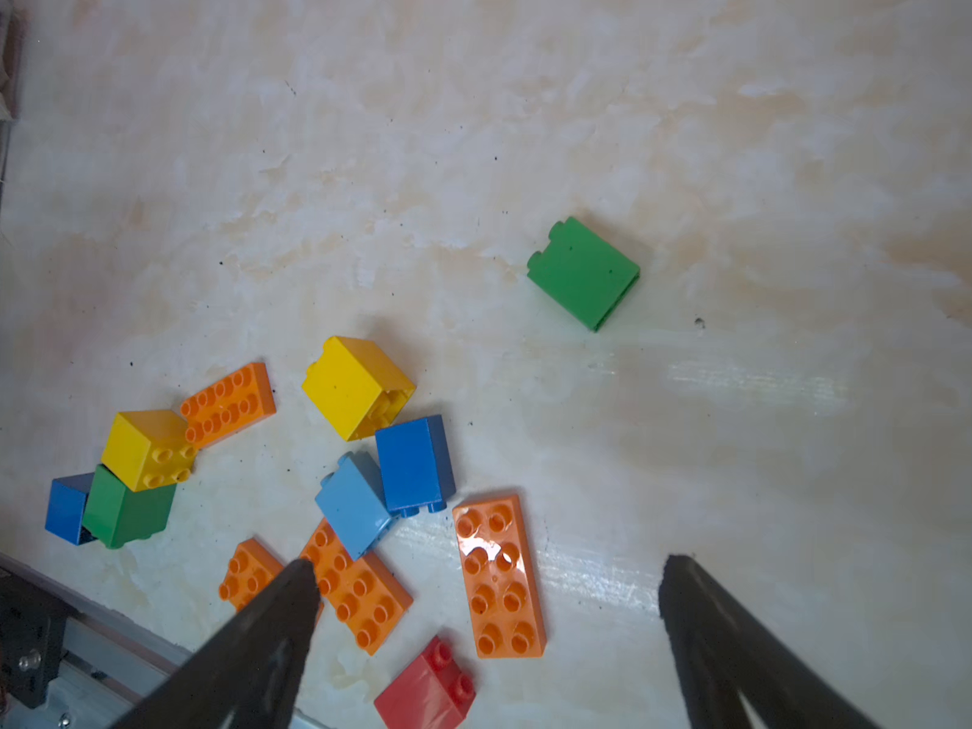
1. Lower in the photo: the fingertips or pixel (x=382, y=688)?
pixel (x=382, y=688)
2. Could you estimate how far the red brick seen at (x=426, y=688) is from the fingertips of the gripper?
141 millimetres
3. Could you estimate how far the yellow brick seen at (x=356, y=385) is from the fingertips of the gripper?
125 millimetres
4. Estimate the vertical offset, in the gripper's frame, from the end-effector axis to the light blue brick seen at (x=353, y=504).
down: 74 millimetres
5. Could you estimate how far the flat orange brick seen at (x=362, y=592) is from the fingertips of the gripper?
149 millimetres
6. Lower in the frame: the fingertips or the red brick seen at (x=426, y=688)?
the red brick seen at (x=426, y=688)
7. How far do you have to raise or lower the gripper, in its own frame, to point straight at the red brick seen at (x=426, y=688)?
down: 131 millimetres
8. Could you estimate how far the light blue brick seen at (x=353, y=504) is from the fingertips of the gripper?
138 millimetres
